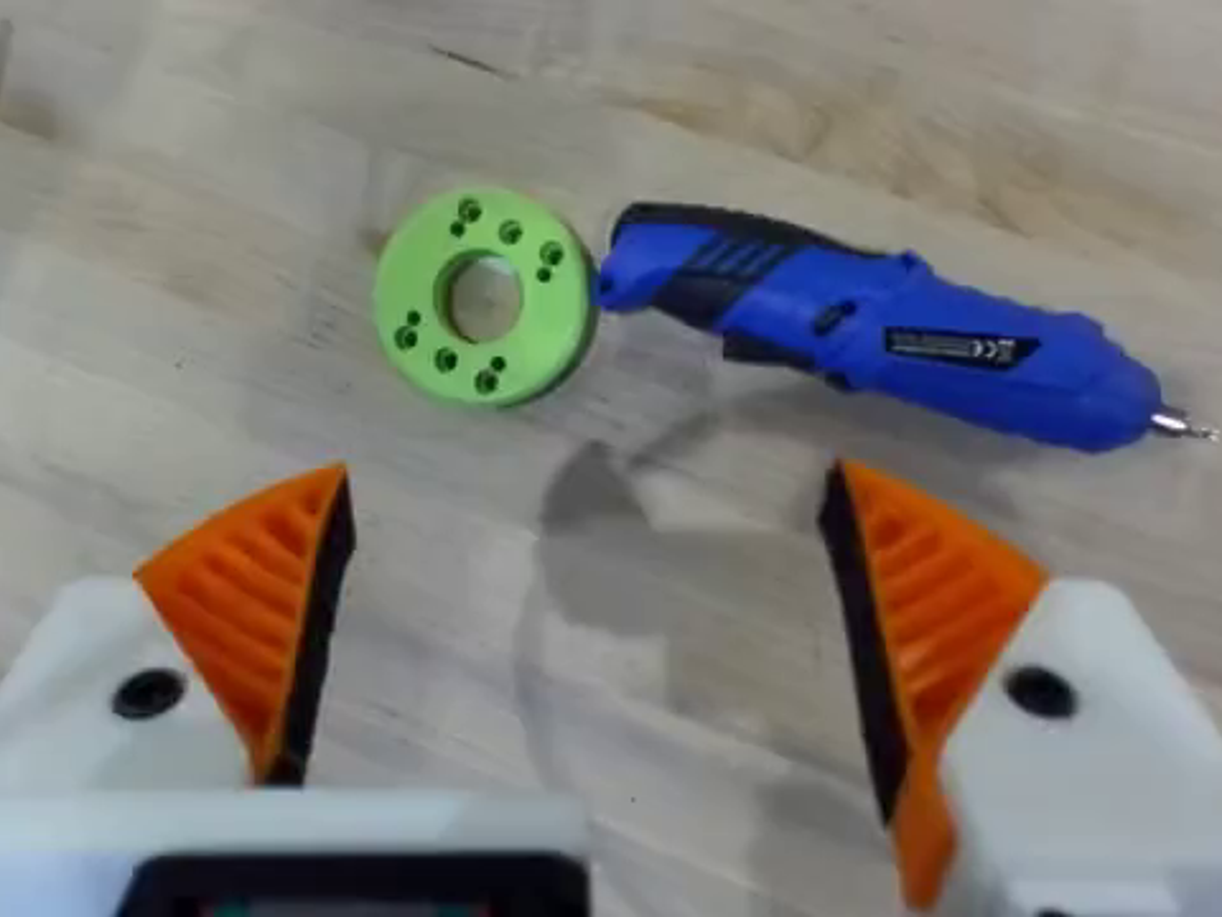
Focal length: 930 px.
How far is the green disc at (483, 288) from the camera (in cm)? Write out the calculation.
Actual size ≈ 8.6 cm
Opposite edges: (483, 189), (483, 403)
Size in the image = 403 - 189 = 214 px
Distance from the camera = focal length · actual size / size in the image = 930 · 8.6 / 214 = 37.4 cm
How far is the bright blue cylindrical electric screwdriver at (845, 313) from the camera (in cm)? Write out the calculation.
Actual size ≈ 19.4 cm
Opposite edges: (612, 251), (1158, 396)
Size in the image = √((1158 - 612)² + (396 - 251)²) = 565 px
Distance from the camera = focal length · actual size / size in the image = 930 · 19.4 / 565 = 31.9 cm
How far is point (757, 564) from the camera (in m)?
0.380
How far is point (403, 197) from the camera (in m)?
0.399
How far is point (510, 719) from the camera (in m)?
0.398
